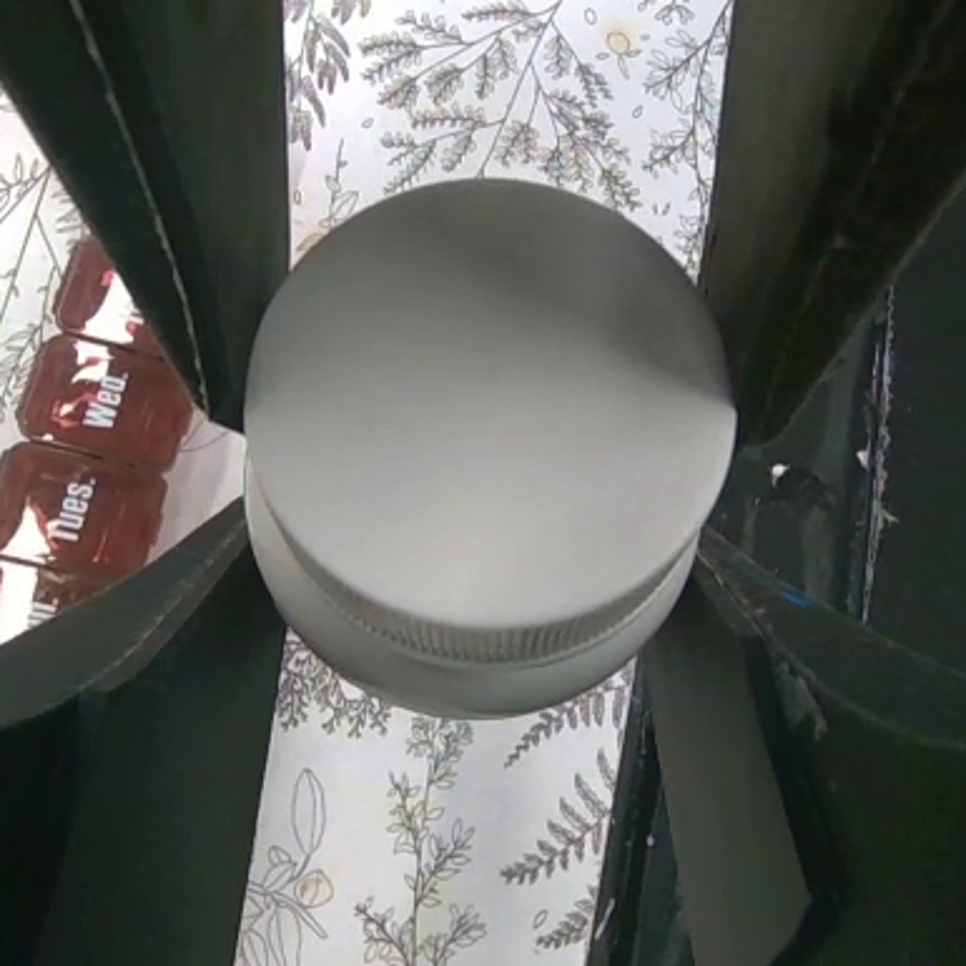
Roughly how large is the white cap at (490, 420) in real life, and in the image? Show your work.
Physical size: about 5.4 cm
Edges: (490, 181), (490, 713)
Size in the image = 713 - 181 = 532 px
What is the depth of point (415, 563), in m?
0.077
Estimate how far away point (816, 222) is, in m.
0.061
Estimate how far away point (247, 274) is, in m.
0.081
